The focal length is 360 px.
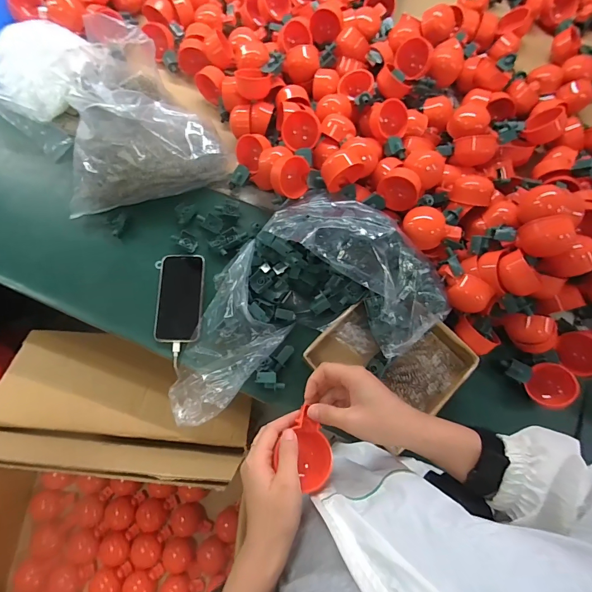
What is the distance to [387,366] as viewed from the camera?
0.544 metres

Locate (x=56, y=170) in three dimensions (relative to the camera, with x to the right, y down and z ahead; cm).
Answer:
(-43.7, -22.9, 64.0)

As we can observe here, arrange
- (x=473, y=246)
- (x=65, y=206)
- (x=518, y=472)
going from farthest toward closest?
(x=65, y=206), (x=473, y=246), (x=518, y=472)

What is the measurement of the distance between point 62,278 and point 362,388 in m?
0.532

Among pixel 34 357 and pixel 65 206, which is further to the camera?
pixel 34 357

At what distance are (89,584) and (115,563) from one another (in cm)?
5.6

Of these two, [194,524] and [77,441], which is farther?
[194,524]

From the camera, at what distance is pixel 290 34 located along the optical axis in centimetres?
64.9

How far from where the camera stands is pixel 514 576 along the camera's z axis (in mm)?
199

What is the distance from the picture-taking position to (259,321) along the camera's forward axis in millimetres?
543

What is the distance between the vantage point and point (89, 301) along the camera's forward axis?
0.590 m

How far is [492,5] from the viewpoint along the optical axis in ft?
2.533

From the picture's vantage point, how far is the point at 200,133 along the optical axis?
1.979 ft

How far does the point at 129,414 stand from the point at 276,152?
1.736 ft

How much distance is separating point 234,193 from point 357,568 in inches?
22.21

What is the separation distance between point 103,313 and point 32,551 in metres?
0.569

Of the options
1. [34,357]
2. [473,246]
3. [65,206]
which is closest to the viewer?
[473,246]

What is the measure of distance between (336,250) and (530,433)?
0.297m

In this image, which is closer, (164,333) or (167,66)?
(164,333)

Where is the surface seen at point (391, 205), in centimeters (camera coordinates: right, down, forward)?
(15.6, -14.7, 58.5)

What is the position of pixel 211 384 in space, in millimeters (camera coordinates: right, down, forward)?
(-130, 135, 544)

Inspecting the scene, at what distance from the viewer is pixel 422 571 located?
8.71 inches

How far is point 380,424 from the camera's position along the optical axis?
0.352m
